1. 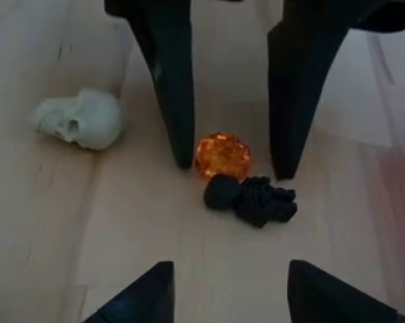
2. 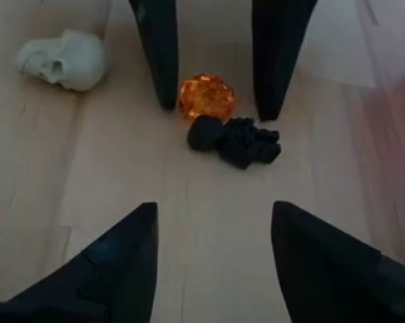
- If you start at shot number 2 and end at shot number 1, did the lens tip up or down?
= up
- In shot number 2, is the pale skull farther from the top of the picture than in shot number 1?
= no
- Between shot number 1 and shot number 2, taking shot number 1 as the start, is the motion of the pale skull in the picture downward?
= no
